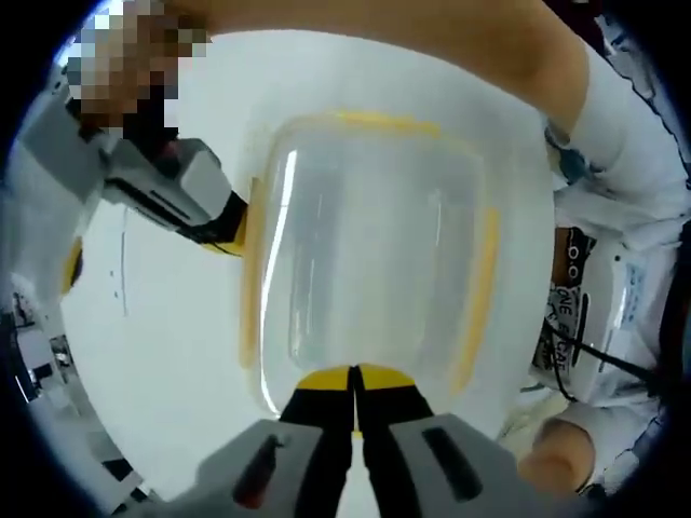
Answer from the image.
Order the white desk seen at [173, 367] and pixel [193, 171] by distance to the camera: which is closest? pixel [193, 171]
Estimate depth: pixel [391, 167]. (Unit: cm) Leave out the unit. 19.7
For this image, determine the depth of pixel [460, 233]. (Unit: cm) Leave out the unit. 19.8
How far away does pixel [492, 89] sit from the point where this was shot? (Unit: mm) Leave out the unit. 188
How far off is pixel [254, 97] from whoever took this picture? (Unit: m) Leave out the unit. 0.196
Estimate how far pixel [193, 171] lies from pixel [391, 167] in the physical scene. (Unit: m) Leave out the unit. 0.171
